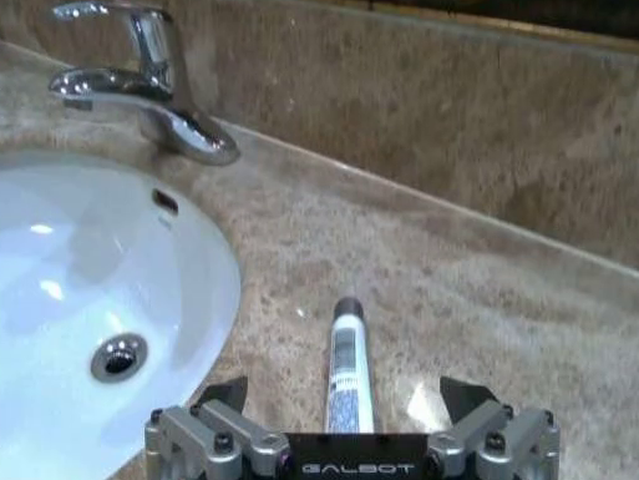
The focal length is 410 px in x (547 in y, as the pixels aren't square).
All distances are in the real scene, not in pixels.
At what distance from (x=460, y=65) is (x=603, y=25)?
0.342 ft

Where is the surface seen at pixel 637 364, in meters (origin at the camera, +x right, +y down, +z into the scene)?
(0.213, 0.063, 0.265)

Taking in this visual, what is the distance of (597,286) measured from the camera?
1.049 ft

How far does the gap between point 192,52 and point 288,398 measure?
40.6cm

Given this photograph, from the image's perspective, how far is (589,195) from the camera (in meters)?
0.331

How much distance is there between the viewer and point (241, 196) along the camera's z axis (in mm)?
414

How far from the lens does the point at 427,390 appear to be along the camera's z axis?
0.824 ft

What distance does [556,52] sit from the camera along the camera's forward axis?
315 millimetres

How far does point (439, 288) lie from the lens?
0.318 metres

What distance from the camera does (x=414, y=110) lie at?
1.285 feet

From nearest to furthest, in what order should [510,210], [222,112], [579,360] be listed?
[579,360]
[510,210]
[222,112]

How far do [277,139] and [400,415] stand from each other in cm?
32.8

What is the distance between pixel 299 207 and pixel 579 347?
0.248 metres

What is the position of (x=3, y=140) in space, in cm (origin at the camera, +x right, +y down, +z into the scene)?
(-38.4, -9.0, 49.6)

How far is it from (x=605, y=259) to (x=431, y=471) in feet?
1.010

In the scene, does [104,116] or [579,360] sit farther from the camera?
[104,116]

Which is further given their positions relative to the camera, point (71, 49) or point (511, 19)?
point (71, 49)

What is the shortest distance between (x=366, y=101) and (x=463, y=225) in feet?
0.442

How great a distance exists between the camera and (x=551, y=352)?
0.895 feet

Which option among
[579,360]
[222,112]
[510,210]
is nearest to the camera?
[579,360]

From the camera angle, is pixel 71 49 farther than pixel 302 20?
Yes

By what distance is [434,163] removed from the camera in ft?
1.305

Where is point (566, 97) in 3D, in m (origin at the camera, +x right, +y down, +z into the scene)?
(0.196, -0.084, 0.320)
